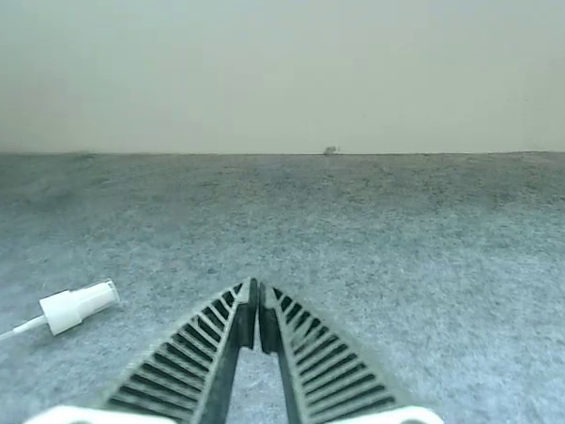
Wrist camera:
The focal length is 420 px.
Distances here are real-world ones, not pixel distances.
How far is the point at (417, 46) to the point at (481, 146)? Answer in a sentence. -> The distance is about 12.5 cm.
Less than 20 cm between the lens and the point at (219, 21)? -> Nope.
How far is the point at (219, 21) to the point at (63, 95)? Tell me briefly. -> Best guess: 18.1 cm.
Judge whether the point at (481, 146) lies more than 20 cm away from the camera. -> Yep.
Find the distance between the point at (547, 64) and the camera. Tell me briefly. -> 37.6 cm.
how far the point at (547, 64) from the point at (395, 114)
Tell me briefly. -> 13.7 cm or so.
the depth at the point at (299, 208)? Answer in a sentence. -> Its depth is about 35.8 cm.
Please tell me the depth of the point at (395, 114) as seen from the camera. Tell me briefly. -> Estimated at 41.4 cm.
